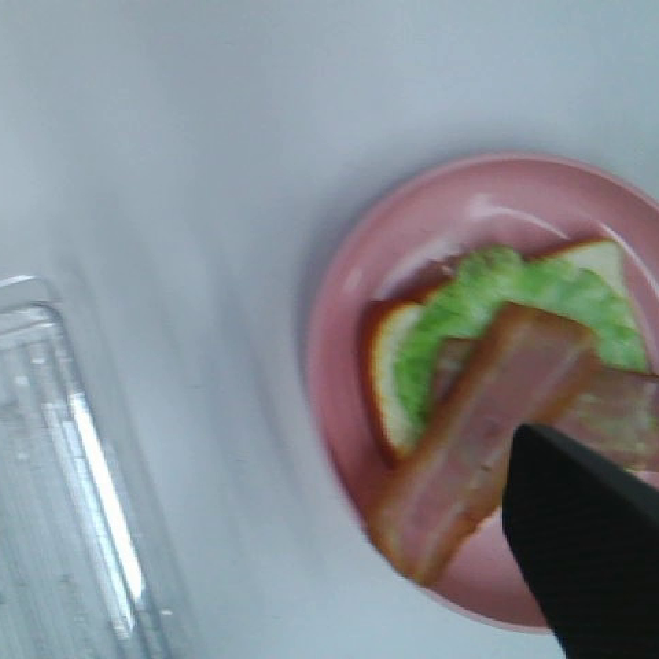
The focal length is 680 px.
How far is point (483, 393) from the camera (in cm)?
29.5
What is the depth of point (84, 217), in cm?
31.4
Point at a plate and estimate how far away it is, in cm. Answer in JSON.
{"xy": [532, 202], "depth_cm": 32.1}
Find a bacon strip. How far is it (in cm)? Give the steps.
Pixel: (446, 488)
Opposite edges: (396, 567), (562, 318)
Span in pixels = √((562 - 396)² + (567 - 318)²) = 299 px
Physical span ≈ 13.0 cm
Depth = focal length · physical span / span in pixels = 680 · 13.0 / 299 = 29.6 cm
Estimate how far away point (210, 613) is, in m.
0.32
